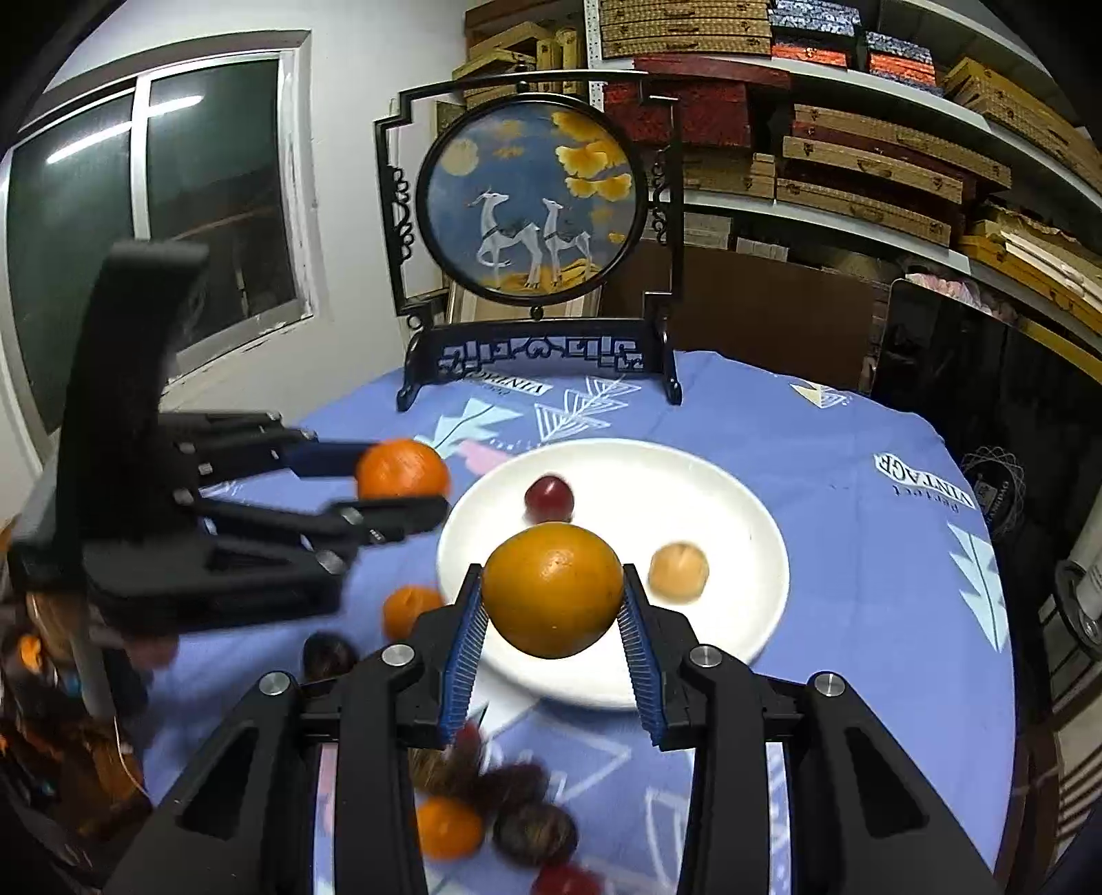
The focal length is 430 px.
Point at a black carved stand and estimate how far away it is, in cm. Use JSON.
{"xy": [441, 352], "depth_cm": 59.5}
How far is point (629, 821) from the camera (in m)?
0.163
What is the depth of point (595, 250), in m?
0.506
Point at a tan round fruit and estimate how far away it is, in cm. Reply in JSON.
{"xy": [679, 566], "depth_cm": 27.2}
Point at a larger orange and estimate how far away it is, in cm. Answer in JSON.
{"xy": [552, 585], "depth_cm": 9.5}
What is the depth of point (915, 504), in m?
0.332
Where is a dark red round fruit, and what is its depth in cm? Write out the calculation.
Pixel: (549, 501)
Edge pixels: (524, 499), (573, 497)
Span in pixels = sqrt((573 - 524)^2 + (499 - 497)^2) = 49 px
Actual span ≈ 3.9 cm
Depth = focal length * actual span / span in pixels = 430 * 3.9 / 49 = 34.2 cm
